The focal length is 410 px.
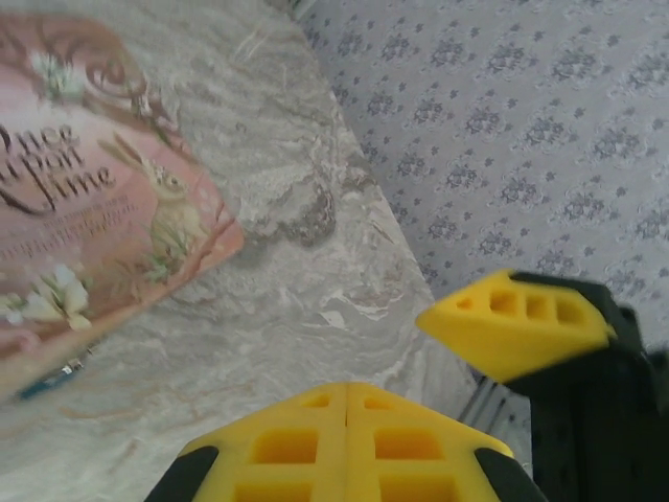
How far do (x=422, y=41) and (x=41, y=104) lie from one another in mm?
556

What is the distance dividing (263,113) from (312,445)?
18.91 inches

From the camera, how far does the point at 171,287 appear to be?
0.23m

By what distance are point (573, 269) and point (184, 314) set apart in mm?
519

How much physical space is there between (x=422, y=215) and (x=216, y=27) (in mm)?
405

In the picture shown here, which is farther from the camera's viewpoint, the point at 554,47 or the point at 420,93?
the point at 420,93

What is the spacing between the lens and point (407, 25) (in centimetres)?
63.3

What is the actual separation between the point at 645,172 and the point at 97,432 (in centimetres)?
62.9

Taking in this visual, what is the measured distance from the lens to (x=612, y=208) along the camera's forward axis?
536 millimetres

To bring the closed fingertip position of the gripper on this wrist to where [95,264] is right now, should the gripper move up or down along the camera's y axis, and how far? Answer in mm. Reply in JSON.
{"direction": "up", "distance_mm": 29}

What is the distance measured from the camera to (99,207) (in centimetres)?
21.9

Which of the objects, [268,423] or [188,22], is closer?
[268,423]

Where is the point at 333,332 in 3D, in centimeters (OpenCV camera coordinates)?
(-0.6, 8.6, 43.9)

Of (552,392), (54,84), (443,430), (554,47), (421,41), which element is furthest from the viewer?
(421,41)

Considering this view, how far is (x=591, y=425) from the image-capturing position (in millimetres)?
158

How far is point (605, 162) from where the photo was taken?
20.85 inches

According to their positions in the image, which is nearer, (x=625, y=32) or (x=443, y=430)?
(x=443, y=430)

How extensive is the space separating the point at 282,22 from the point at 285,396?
54.2 centimetres

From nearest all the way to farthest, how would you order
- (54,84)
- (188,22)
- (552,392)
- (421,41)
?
(552,392) → (54,84) → (188,22) → (421,41)

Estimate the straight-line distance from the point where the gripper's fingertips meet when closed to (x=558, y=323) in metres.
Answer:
0.10

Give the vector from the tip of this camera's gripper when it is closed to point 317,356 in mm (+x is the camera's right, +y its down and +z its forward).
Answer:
(-24, 69, 315)

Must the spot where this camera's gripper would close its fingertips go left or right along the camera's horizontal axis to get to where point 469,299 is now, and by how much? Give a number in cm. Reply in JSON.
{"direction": "right", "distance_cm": 4.7}

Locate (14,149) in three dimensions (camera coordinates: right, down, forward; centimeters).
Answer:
(-16.0, -5.0, 19.9)

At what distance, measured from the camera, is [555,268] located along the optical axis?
0.59m

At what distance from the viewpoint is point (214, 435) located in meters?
0.07

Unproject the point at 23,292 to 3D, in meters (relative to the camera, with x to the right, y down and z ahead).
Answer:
(-0.140, 0.018, 0.180)

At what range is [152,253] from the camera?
0.757 ft
